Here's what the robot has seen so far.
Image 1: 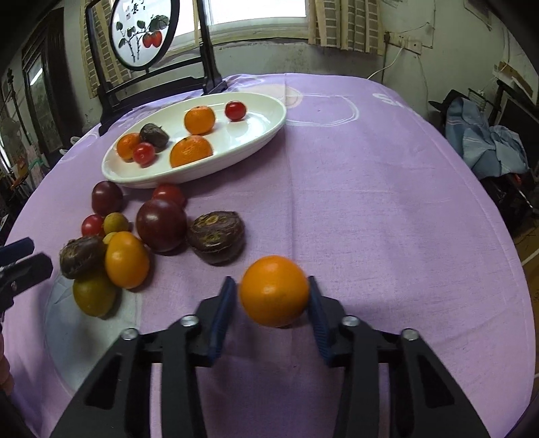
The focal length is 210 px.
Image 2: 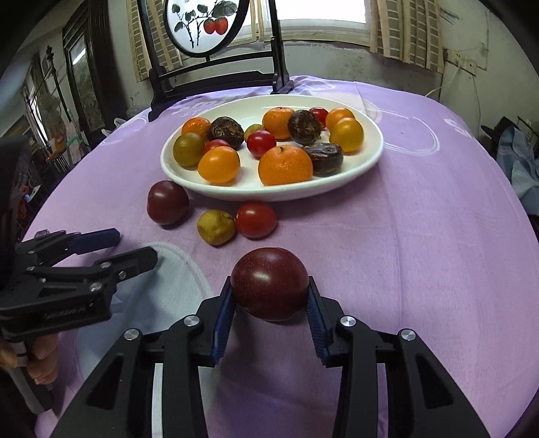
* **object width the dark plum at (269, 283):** 4.0 cm.
